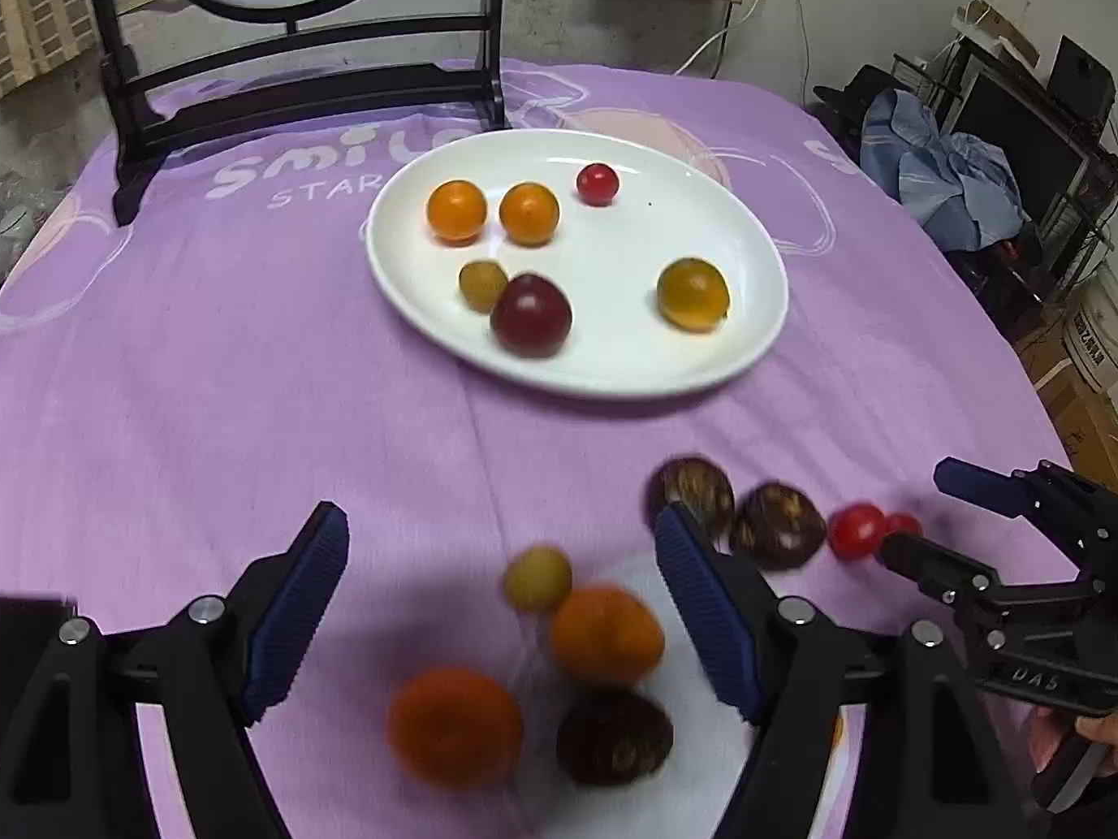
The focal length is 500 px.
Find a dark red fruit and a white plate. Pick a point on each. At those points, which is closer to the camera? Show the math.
Dark red fruit: at (532, 312), depth ≈ 22.7 cm
White plate: at (667, 213), depth ≈ 34.3 cm
Comparison: 22.7 < 34.3
Answer: dark red fruit
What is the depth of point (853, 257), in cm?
33.2
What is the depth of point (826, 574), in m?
0.191
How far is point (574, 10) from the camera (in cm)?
83.7
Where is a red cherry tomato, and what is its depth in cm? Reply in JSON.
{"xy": [856, 531], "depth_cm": 18.4}
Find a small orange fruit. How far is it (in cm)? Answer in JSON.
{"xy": [604, 634], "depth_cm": 14.8}
